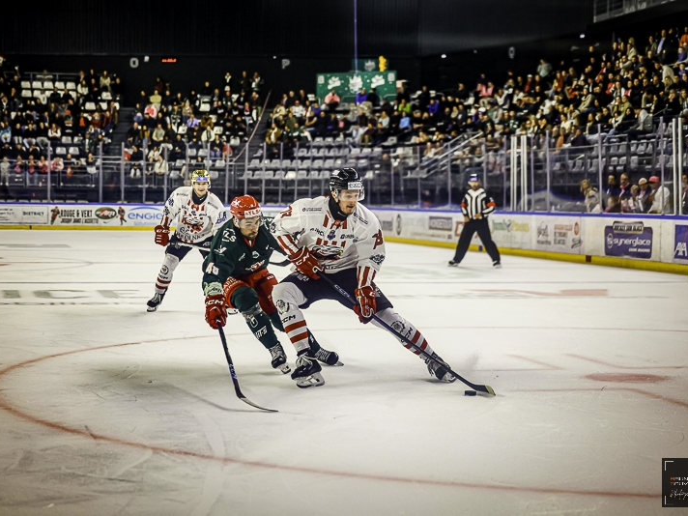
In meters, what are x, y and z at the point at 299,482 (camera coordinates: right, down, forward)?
(-0.18, 0.88, 3.50)

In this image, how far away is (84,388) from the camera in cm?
522

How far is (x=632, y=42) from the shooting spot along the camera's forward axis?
66.5 ft

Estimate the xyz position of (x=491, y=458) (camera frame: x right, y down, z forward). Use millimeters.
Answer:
(636, 865, 3851)

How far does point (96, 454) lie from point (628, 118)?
1558cm

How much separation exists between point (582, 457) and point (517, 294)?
280 inches

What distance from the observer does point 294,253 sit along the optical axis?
5759mm

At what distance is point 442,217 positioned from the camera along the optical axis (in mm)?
19942

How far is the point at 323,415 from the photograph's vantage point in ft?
15.3

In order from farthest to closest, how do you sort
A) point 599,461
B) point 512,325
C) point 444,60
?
1. point 444,60
2. point 512,325
3. point 599,461

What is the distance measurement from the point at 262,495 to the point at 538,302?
7.13m

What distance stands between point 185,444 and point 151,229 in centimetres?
2166

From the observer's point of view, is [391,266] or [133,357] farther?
[391,266]

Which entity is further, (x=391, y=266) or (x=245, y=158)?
(x=245, y=158)

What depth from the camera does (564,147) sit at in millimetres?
15949

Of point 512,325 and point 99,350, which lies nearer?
point 99,350

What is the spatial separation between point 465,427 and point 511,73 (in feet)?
71.9

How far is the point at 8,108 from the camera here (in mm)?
26788

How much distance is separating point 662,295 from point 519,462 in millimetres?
7686

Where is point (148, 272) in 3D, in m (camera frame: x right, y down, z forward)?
(-2.94, 0.21, 13.34)

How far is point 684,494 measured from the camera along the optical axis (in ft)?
11.1

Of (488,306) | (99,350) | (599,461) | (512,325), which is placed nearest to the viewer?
(599,461)

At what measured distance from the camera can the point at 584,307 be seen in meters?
9.57
